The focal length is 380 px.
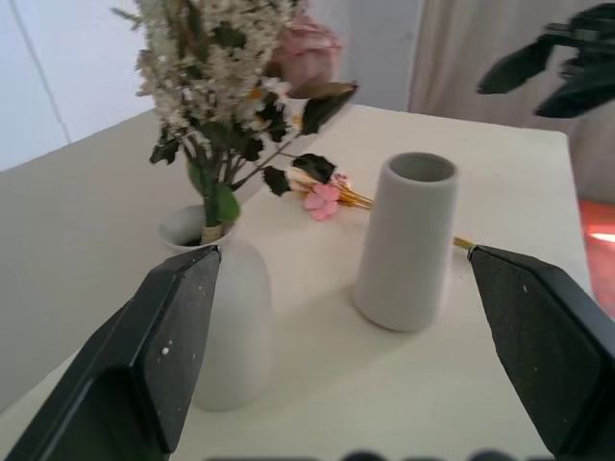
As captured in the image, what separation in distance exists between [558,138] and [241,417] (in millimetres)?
695

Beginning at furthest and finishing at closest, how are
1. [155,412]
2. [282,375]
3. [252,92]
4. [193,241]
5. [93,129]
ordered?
[93,129] > [282,375] > [193,241] > [252,92] > [155,412]

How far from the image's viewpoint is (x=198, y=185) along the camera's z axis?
0.700ft

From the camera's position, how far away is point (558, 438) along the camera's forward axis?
0.068m

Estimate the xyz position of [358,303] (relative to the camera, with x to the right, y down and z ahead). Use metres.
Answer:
(0.045, 0.061, 0.334)

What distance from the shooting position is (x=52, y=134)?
62.7 cm

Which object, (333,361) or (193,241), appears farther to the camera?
(333,361)

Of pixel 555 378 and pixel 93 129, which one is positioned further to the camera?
pixel 93 129

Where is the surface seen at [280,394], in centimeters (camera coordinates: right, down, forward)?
(-2.0, 12.0, 28.1)

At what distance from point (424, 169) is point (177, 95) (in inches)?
7.51

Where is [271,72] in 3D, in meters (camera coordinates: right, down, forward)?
(-0.017, -0.077, 0.179)

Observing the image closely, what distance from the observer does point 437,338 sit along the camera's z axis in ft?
1.040

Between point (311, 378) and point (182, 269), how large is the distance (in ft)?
0.784

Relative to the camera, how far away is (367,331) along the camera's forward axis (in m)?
0.325

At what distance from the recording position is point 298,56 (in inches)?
7.06

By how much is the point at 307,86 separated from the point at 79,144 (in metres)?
0.625

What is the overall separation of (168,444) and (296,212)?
1.348ft

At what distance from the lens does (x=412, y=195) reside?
0.854ft

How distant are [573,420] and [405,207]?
0.209 metres

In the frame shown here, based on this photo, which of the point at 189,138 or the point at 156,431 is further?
the point at 189,138

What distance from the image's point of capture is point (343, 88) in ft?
0.649

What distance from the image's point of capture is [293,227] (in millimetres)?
448

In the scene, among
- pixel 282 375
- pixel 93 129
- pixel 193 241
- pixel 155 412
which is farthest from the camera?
pixel 93 129
